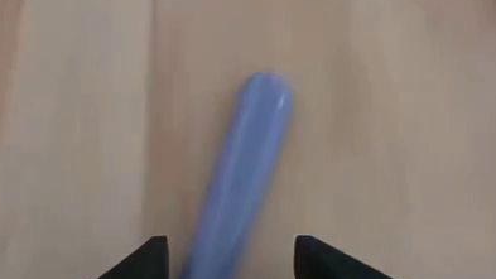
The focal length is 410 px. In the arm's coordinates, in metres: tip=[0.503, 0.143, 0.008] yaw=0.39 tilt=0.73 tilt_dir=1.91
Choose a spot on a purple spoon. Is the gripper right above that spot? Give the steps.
Purple spoon: pixel (227, 191)
Going straight down, the gripper lands at: (236, 254)
Error right in the picture ≈ -0.002 m
Error up in the picture ≈ 0.019 m
Picture right, in the arm's axes = (cos(yaw), sin(yaw)) = (cos(0.39), sin(0.39)) = (0.925, 0.380)
Picture up, in the arm's axes = (-sin(yaw), cos(yaw)) = (-0.380, 0.925)
Move = error right * picture right + error up * picture up = -0.002 * (0.925, 0.380) + 0.019 * (-0.380, 0.925) = (-0.009, 0.017) m
Goal = tip + move = (0.503, 0.143) + (-0.009, 0.017) = (0.494, 0.160) m
Length of the move = sqrt((-0.009)^2 + 0.017^2) = 0.019 m
Lined up (within 0.02 m)? 0.019 < 0.02, so yes
